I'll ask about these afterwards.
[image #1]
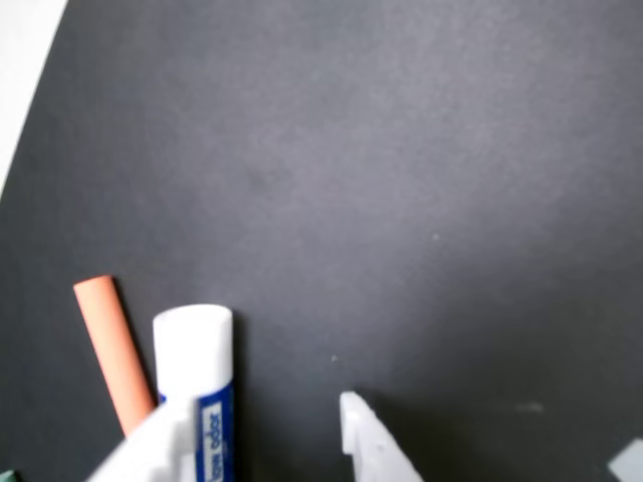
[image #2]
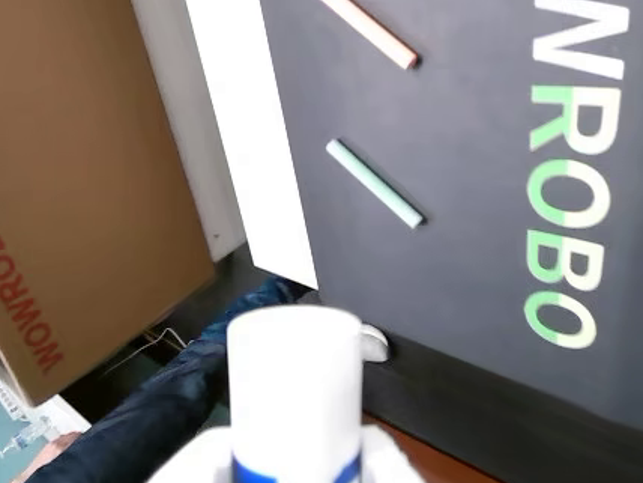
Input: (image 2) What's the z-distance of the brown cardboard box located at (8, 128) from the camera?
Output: 39.4cm.
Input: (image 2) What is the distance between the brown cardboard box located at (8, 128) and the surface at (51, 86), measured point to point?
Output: 4.7cm.
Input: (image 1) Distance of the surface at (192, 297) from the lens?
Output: 10.0cm.
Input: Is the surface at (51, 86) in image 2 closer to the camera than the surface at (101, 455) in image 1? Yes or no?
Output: No.
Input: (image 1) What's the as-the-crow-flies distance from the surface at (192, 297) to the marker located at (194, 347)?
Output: 1.9cm.
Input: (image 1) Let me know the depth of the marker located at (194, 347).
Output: 8.5cm.
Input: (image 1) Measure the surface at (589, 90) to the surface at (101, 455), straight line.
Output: 17.3cm.
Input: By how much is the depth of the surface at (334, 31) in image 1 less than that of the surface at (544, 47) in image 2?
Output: 15.8cm.
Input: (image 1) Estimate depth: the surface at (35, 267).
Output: 11.7cm.
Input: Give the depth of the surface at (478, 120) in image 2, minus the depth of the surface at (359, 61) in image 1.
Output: 19.8cm.
